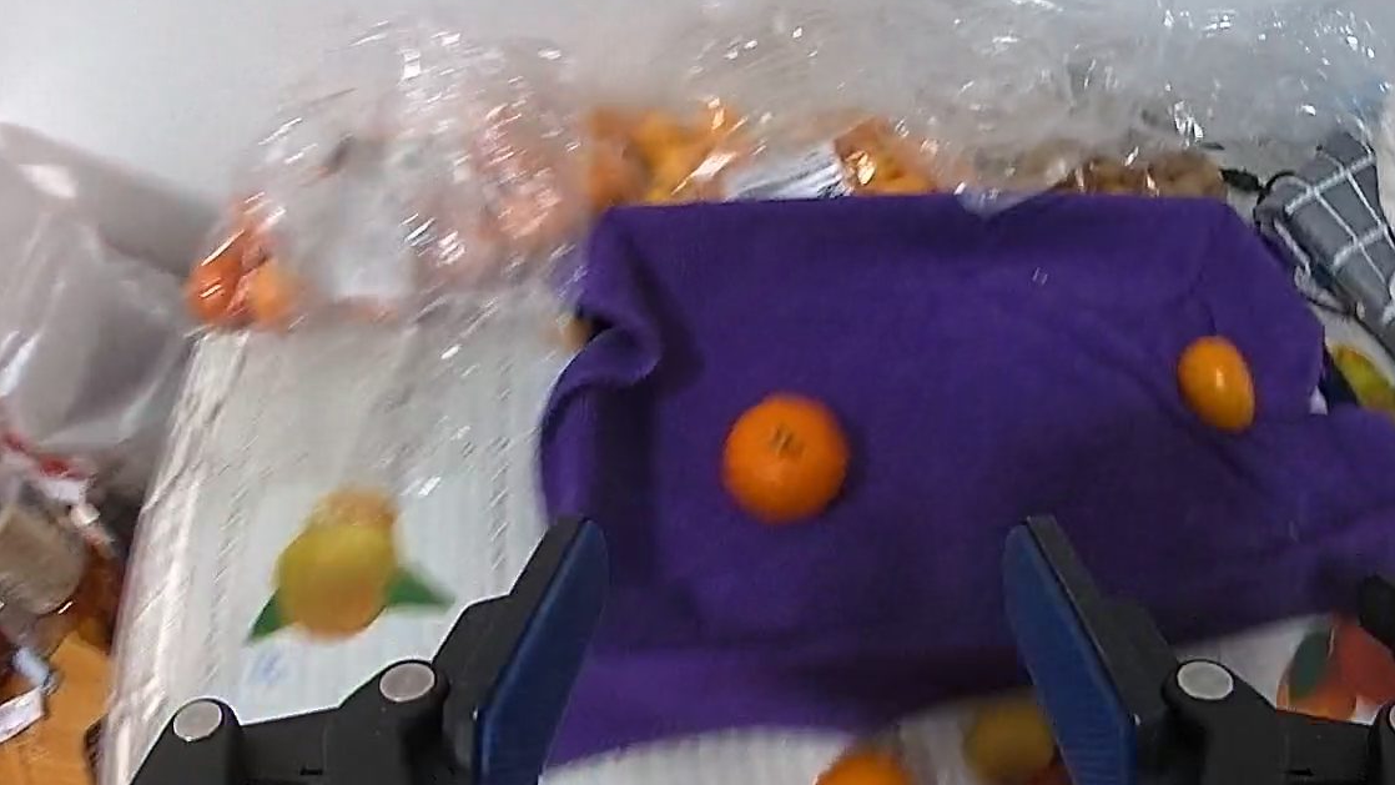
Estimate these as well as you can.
Estimate how far from the lens the orange located at (787, 457) is. [inches] Round it.
Answer:
10 inches from the camera.
Find the real distance, not the image one, between the purple cloth located at (943, 330) and the orange located at (787, 457). [inches] Round it.
Answer:
About 5 inches apart.
Does the orange located at (787, 457) measure less than 3 inches from side to side? Reply YES or NO.
Answer:
YES
Please report the distance between the lens and the purple cloth located at (943, 330). [inches] Round it.
Answer:
13 inches from the camera.
